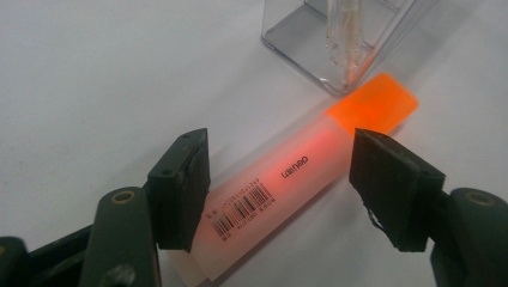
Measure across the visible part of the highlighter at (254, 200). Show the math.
Real size ≈ 12.2 cm
Edge pixels: (176, 266), (397, 83)
Size in the image = √((397 - 176)² + (266 - 83)²) = 287 px
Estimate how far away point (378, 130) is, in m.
0.11
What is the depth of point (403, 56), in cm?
15.3
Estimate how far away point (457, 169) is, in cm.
12.3
